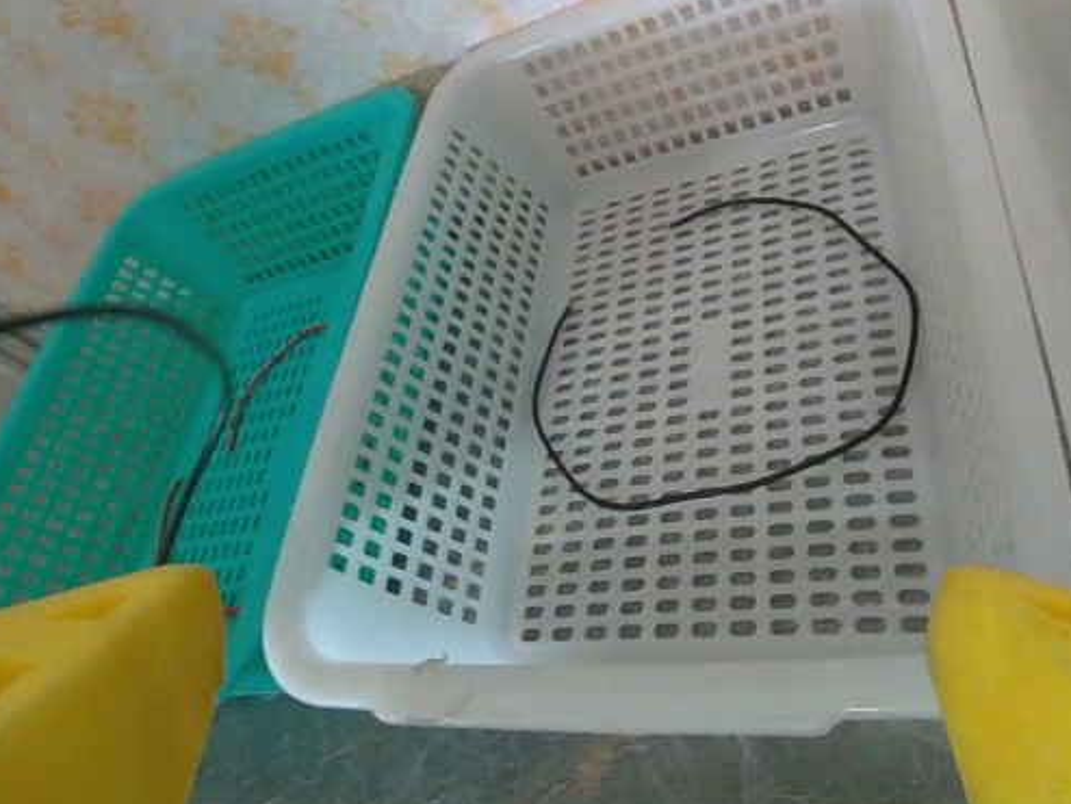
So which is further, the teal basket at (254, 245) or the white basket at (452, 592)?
Probably the teal basket.

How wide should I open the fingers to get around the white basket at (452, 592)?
Maybe 26 centimeters.

